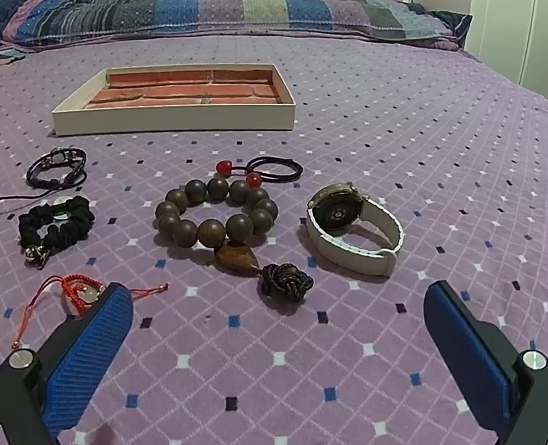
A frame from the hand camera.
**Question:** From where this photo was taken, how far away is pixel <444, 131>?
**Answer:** Somewhere near 48.5 cm.

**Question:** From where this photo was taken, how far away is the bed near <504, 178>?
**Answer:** Somewhere near 37.0 cm.

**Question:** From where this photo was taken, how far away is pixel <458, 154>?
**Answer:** Somewhere near 41.7 cm.

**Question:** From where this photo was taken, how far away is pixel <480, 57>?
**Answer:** Somewhere near 127.0 cm.

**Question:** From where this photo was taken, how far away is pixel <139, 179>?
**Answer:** Somewhere near 32.6 cm.

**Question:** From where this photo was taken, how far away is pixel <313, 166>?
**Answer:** Somewhere near 36.3 cm.

